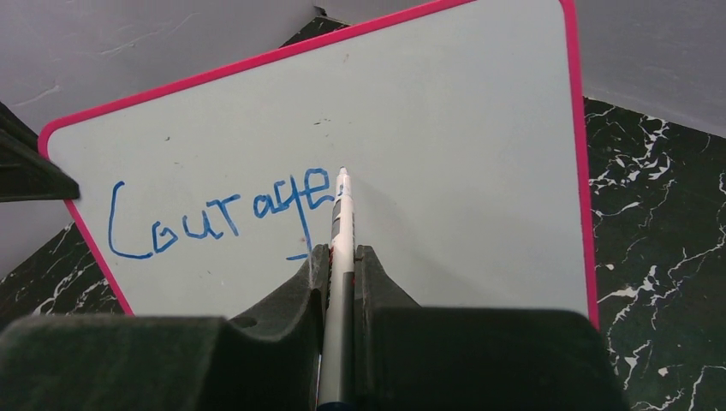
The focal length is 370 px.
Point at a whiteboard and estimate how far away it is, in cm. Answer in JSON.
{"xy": [422, 98], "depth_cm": 21.6}
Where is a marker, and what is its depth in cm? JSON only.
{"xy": [341, 294], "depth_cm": 10.7}
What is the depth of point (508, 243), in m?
0.241
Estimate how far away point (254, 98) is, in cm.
22.7
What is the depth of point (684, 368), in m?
0.285
